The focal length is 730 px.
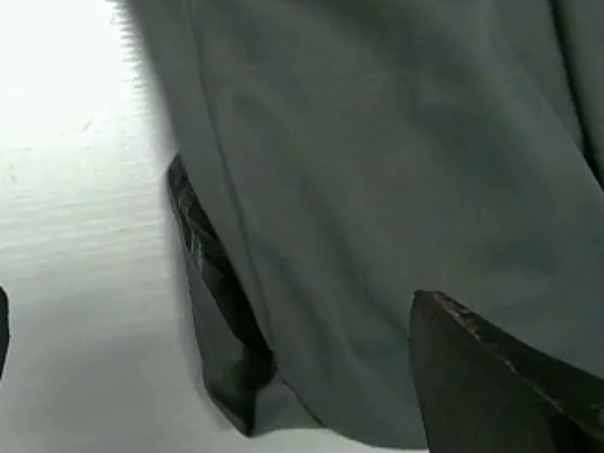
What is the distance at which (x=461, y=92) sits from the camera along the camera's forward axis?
0.320 metres

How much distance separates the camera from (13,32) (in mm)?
268

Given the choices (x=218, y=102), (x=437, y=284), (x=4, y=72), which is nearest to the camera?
(x=4, y=72)

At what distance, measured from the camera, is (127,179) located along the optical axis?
28.8 centimetres

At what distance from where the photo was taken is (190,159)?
29.2cm

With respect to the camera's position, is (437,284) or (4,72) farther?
(437,284)

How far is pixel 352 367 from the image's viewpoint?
32.2cm

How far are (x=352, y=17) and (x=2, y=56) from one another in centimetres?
14.1

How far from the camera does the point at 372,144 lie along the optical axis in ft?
1.028

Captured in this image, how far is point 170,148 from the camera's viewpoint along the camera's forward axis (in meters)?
0.292

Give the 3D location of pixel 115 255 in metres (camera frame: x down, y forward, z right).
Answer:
(0.012, 0.291, -0.077)

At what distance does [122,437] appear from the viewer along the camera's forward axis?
0.302 meters

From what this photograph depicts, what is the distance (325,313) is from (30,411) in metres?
0.130

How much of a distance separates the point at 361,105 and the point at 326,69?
0.022 metres

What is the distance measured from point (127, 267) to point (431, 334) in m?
0.184

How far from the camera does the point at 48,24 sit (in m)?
0.272

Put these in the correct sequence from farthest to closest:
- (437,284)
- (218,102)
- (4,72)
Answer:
1. (437,284)
2. (218,102)
3. (4,72)

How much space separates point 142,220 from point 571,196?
0.189 m

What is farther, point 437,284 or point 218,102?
point 437,284

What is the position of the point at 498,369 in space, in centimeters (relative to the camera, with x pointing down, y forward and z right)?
(2.0, 10.2, 2.7)

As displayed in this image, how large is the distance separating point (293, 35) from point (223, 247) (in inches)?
3.60

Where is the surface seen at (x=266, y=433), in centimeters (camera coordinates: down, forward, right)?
(9.2, 32.0, -1.6)
